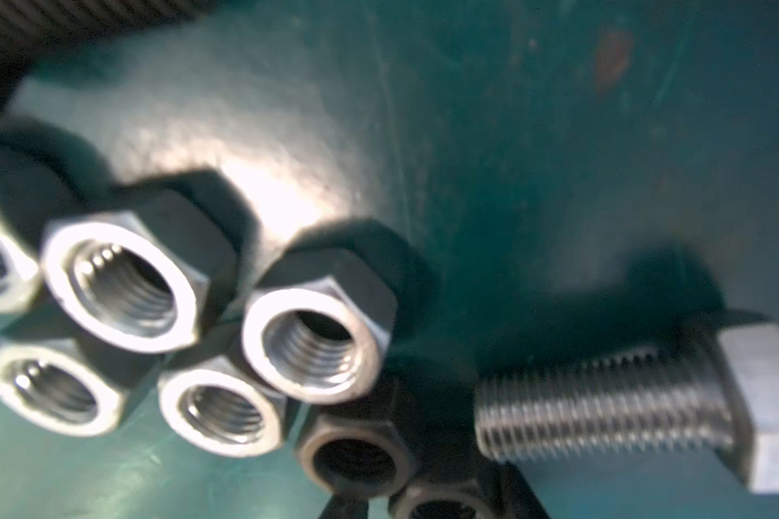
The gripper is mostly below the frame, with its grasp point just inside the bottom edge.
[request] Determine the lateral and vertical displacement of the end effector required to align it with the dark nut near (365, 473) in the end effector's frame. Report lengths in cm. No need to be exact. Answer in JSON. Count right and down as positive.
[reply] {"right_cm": -2, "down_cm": -2}
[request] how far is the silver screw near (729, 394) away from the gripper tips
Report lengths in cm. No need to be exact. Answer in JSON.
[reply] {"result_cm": 7}
